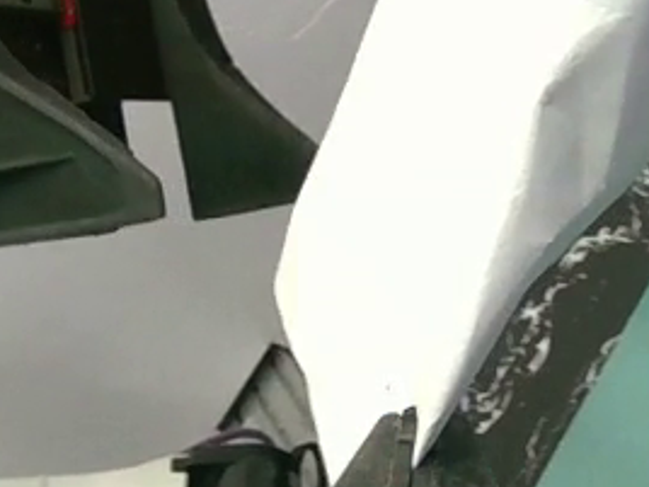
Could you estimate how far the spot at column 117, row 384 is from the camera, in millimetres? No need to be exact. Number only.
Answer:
948
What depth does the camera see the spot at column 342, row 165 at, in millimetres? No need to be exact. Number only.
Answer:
218
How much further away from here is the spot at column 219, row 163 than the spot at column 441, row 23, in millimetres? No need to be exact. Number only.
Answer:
251
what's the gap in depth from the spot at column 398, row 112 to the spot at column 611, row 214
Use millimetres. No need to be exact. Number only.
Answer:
488
